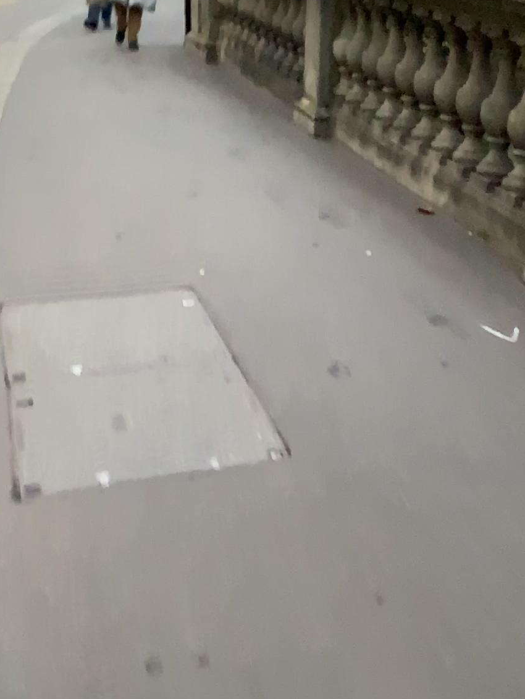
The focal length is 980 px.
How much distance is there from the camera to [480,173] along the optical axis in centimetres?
458

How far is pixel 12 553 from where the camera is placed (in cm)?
227

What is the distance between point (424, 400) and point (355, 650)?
1137mm

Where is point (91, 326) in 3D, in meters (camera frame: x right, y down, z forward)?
(-0.61, -0.08, 3.51)

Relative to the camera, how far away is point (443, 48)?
4828 mm

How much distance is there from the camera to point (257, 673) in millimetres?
1902

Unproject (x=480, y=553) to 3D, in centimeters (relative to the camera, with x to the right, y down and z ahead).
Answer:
(51, 48, 226)

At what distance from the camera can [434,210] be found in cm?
473

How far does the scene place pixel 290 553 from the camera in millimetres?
2268

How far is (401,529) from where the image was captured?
235cm

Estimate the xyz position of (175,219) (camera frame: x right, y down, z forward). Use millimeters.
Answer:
(-404, -601, 4581)

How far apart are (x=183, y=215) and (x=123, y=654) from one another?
2959 millimetres

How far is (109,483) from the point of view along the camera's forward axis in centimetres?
255

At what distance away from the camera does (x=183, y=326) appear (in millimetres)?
3510
